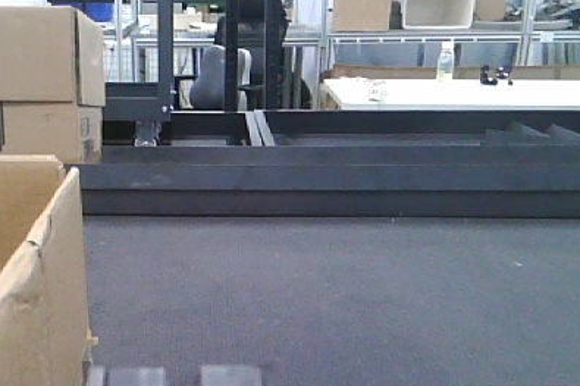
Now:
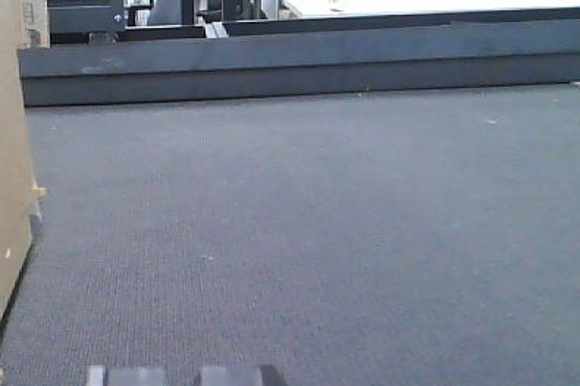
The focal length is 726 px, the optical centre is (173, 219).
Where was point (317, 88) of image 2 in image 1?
[352, 212]
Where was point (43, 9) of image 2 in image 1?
[97, 116]
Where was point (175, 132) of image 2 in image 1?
[216, 256]
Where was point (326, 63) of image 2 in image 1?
[361, 190]
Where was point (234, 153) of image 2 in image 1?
[270, 286]
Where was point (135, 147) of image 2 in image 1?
[178, 272]
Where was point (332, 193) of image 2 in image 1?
[361, 343]
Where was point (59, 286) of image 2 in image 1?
out of view
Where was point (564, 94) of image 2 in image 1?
out of view
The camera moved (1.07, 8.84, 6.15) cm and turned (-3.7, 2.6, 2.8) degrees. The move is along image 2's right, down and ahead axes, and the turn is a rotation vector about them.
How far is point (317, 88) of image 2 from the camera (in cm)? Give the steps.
Match in image 1: (352, 212)
Lens distortion: small
Without the rotation = (352, 212) rotated by (3.7, -2.6, -2.8) degrees = (316, 157)
Parallax in y = 157 - 88 = 69 px
Pixels from centre = 157 - 219 = -62 px
Depth = (focal length · move down - pixels from centre · move ahead) / parallax = (726 · 8.84 - (-62) · 6.15) / 69 = (6417.84 - (-381.3)) / 69 = 6799.14 / 69 = 98.5 cm
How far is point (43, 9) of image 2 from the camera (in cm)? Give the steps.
Match in image 1: (97, 116)
Lens distortion: small
Without the rotation = (97, 116) rotated by (3.7, -2.6, -2.8) degrees = (56, 72)
Parallax in y = 72 - 9 = 63 px
Pixels from centre = 72 - 219 = -147 px
Depth = (focal length · move down - pixels from centre · move ahead) / parallax = (726 · 8.84 - (-147) · 6.15) / 63 = (6417.84 - (-904.05)) / 63 = 7321.89 / 63 = 116.2 cm
